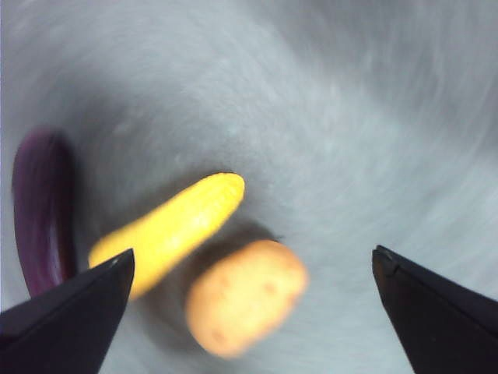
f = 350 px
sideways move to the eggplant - 6 in to the left
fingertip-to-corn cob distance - 6 in
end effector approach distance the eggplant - 5 in
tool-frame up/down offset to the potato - 3 in down
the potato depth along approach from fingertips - 3 in
